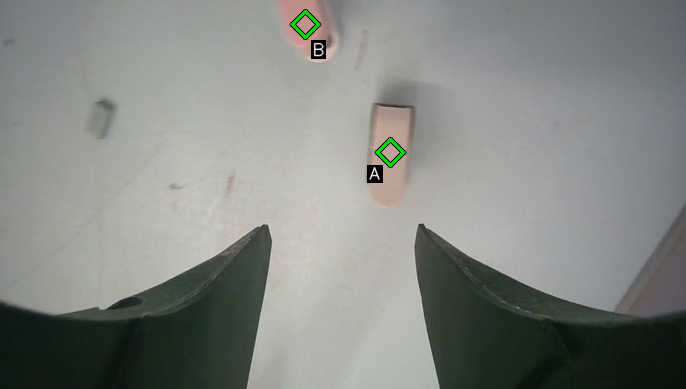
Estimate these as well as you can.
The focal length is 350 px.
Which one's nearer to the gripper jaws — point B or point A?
Point A.
